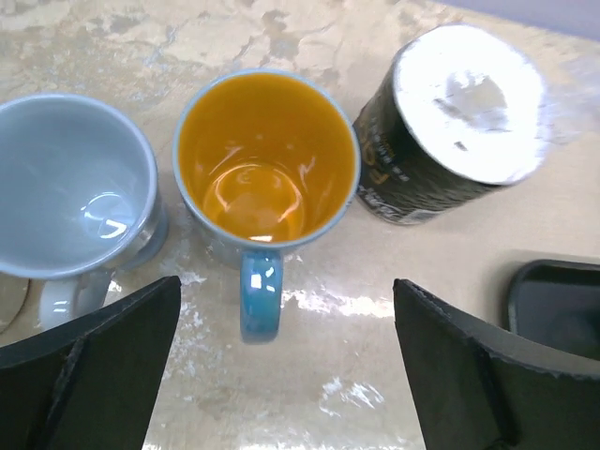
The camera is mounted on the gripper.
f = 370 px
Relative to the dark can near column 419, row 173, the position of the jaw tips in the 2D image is lower.
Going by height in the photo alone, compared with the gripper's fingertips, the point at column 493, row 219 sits higher.
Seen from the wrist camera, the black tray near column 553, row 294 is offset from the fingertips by 21.8 cm to the right.
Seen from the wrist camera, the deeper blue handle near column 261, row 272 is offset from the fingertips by 1.1 cm to the left.
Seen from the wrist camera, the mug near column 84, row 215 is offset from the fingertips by 12.9 cm to the left.
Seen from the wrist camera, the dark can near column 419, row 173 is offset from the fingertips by 7.4 cm to the right.
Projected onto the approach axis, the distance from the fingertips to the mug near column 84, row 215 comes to 7.7 cm.
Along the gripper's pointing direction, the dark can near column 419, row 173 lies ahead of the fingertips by 8.2 cm.
